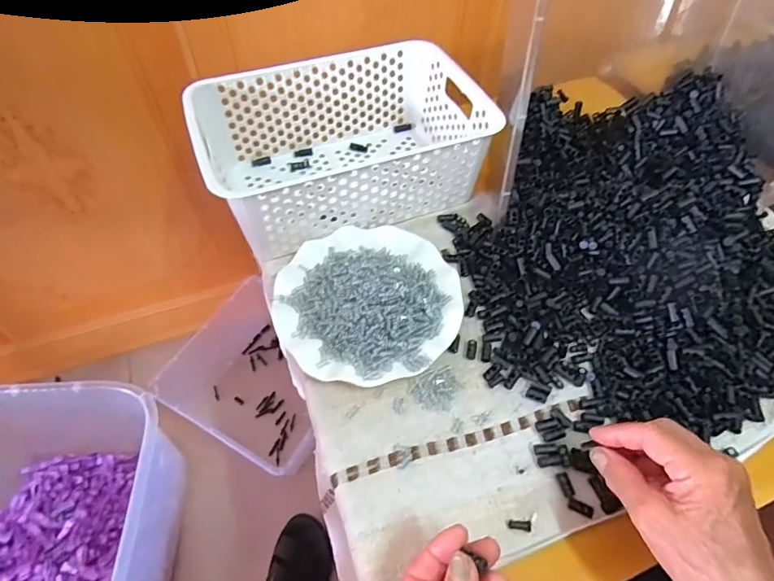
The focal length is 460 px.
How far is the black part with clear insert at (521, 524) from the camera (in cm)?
35.5
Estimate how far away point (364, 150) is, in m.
0.481
